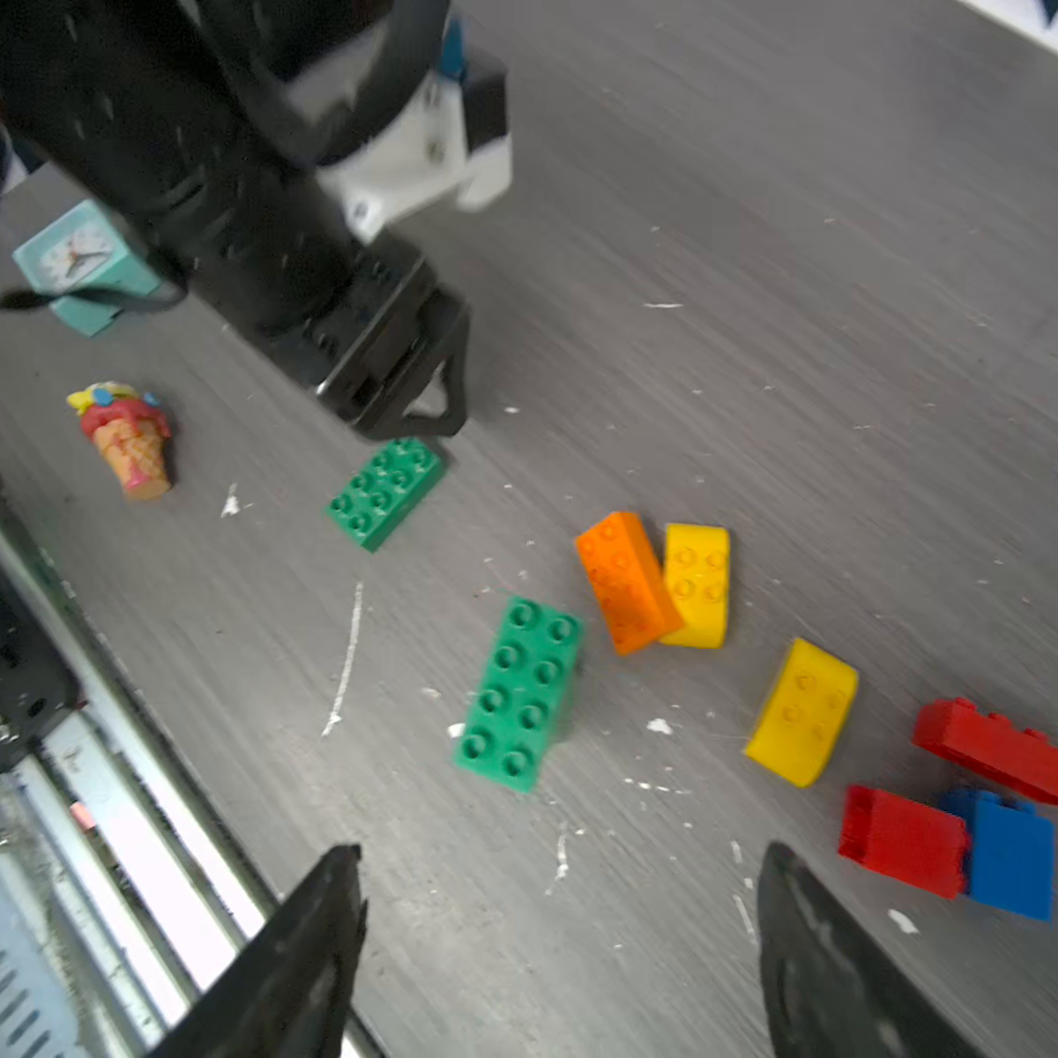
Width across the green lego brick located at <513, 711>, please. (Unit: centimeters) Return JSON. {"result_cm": 3.2}
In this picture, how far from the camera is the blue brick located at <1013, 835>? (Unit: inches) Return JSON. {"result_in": 10.0}
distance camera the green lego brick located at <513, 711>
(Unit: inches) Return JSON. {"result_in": 8.8}
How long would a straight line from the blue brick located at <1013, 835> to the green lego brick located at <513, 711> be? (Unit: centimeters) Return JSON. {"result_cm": 22.3}
